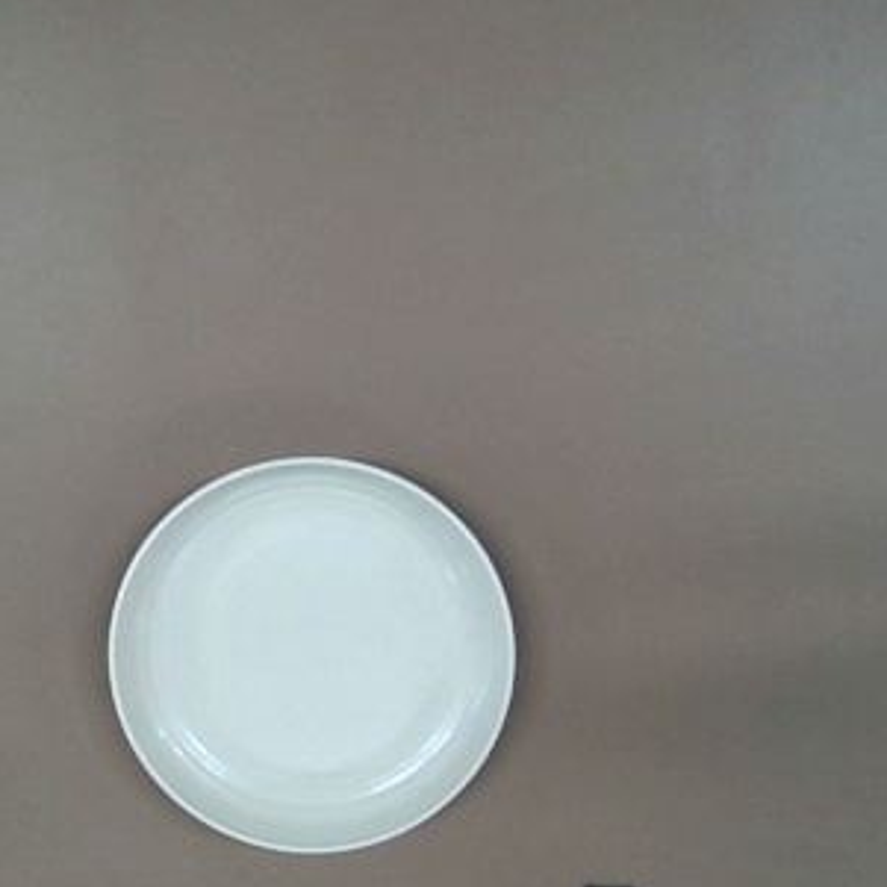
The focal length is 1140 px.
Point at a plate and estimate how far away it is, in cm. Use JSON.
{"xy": [313, 626], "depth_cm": 57.4}
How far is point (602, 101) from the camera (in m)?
0.54
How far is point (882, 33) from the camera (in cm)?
53.4
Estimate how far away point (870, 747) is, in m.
0.57
